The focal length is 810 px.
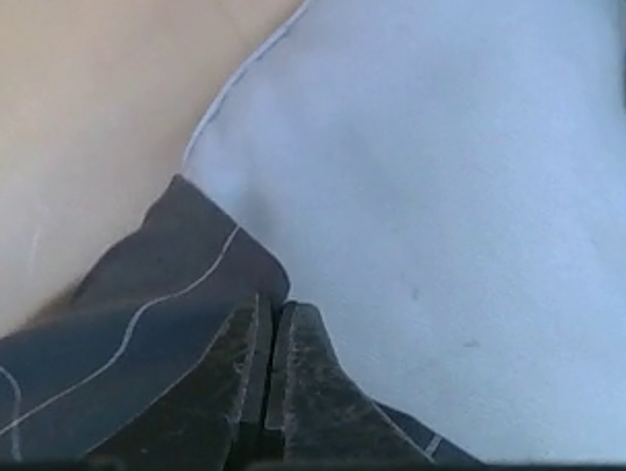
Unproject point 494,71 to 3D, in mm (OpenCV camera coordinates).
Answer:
(52, -47, 232)

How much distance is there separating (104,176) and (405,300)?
0.444 ft

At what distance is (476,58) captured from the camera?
0.234 m

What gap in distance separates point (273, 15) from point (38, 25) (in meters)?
0.088

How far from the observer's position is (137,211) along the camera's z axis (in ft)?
1.023

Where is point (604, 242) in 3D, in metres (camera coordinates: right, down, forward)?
(0.083, 0.002, 0.231)

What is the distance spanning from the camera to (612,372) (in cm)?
23.3

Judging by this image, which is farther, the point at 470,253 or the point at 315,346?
the point at 470,253

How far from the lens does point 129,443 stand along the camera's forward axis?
8.2 centimetres

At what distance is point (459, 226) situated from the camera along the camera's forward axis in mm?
235

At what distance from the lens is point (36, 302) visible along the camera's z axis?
31.1 cm

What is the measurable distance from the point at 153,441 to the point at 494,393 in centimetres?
16.7

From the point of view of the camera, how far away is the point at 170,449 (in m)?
0.081

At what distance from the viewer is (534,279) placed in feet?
0.763

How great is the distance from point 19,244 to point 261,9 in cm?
12.9

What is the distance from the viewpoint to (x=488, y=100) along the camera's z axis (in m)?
0.233

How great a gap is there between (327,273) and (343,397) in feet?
0.483

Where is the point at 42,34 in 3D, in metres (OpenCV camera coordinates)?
(-0.101, -0.075, 0.300)

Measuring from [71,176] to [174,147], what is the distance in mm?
41

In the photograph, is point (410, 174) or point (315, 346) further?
point (410, 174)
